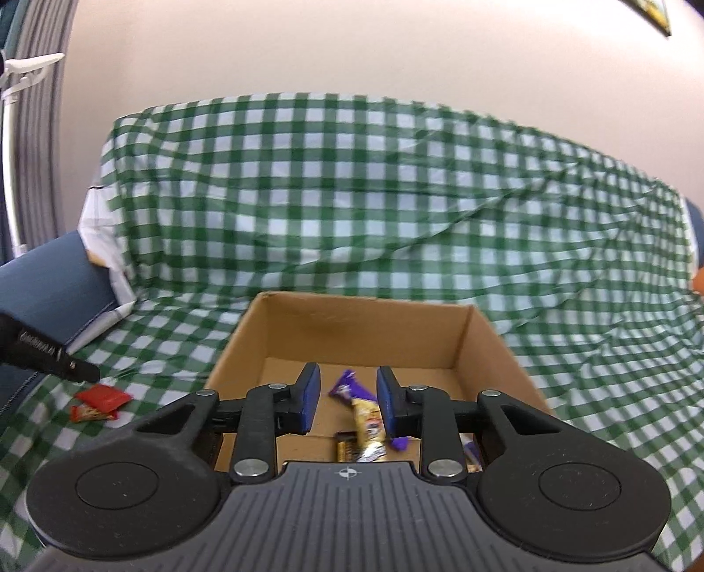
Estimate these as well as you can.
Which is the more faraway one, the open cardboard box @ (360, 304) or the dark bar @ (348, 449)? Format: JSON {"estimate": "open cardboard box"}
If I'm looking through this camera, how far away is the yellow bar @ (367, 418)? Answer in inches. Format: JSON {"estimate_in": 11.4}
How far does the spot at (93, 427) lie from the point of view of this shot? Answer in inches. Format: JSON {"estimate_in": 11.6}
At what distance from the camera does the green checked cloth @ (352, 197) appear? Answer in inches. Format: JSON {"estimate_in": 23.7}
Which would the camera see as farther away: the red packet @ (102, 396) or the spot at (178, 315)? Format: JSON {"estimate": "spot at (178, 315)"}
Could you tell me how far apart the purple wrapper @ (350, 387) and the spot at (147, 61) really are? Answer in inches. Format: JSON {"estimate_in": 36.8}
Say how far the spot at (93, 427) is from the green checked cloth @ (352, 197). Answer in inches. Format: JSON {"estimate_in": 22.3}
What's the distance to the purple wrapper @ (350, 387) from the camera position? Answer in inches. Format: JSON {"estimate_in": 14.3}
